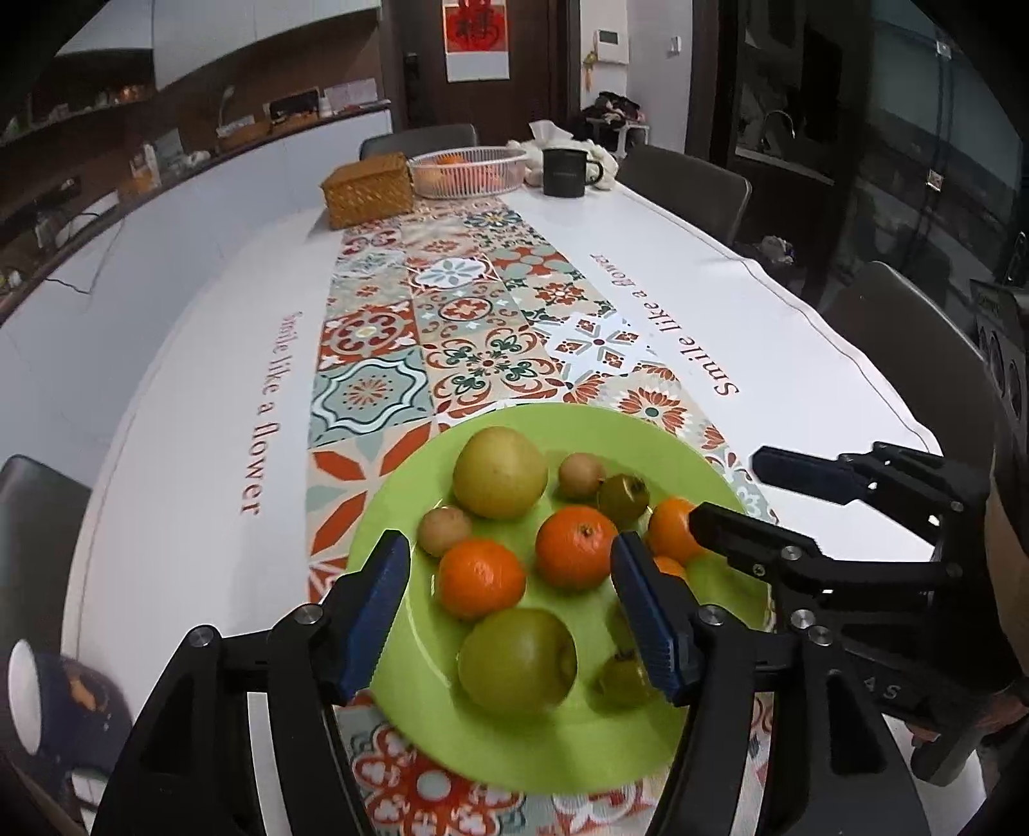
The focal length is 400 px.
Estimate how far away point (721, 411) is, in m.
0.274
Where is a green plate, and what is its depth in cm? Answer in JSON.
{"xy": [412, 682], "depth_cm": 14.9}
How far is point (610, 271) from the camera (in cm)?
42.4
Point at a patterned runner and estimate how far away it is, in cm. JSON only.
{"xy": [464, 341], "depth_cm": 33.8}
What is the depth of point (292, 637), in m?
0.065
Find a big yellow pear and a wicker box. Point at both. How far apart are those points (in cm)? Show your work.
Big yellow pear: at (500, 472), depth ≈ 19.2 cm
Wicker box: at (368, 190), depth ≈ 56.1 cm
Offset in the image plane ≈ 50.9 cm
Depth offset = 56.1 - 19.2 = 36.9 cm
Total distance = √(offset in the image plane² + depth offset²) = √(50.9² + 36.9²) = 62.9 cm
